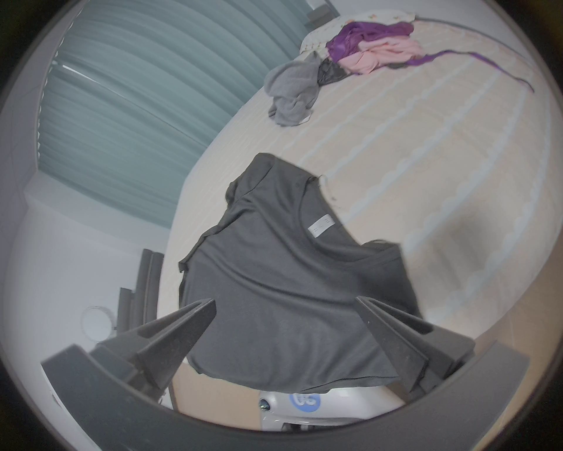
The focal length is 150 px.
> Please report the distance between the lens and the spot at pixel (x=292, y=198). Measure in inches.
10.3 in.
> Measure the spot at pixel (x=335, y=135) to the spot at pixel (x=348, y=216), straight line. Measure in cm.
17.0 cm.
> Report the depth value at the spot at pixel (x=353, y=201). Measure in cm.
19.3 cm.
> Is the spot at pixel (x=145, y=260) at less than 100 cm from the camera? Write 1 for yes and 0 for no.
0
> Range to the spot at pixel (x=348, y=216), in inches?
7.5 in.
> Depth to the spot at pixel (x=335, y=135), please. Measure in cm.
25.2 cm.
